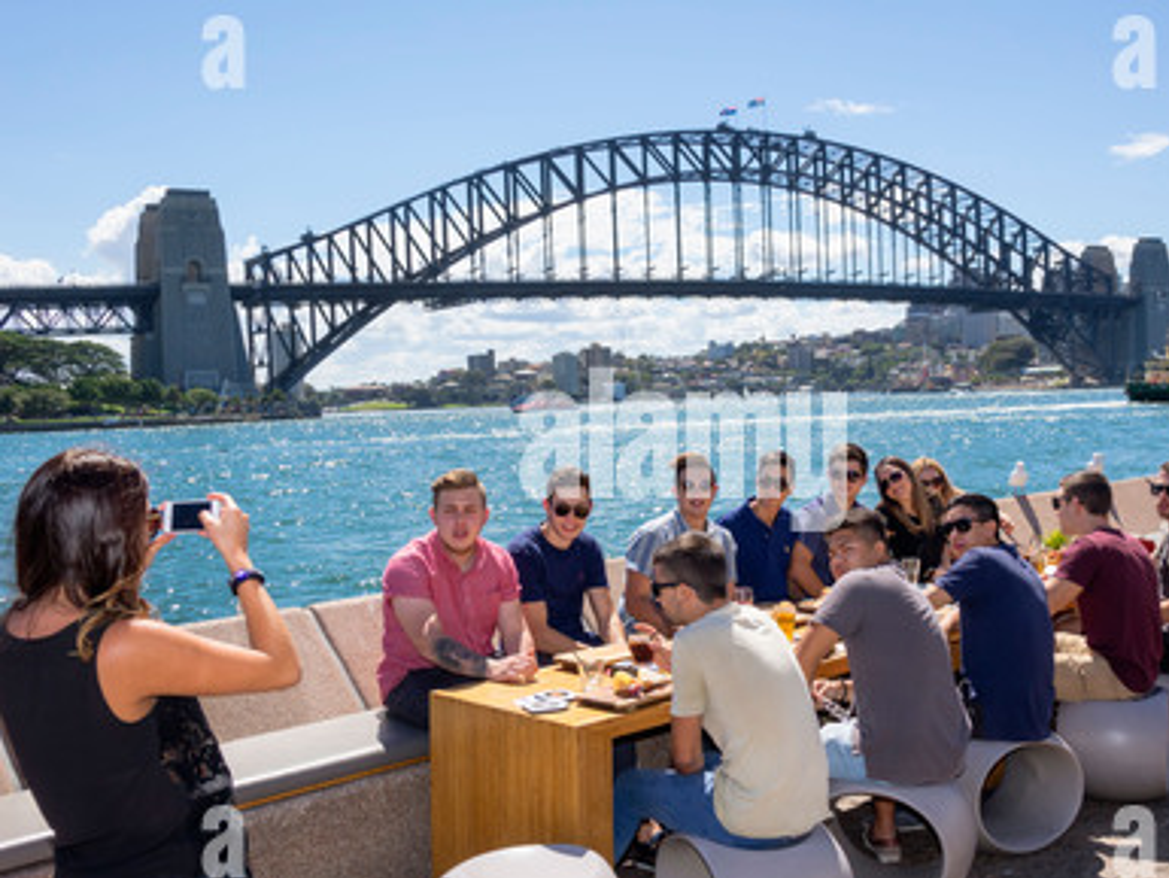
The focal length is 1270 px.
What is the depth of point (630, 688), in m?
2.986
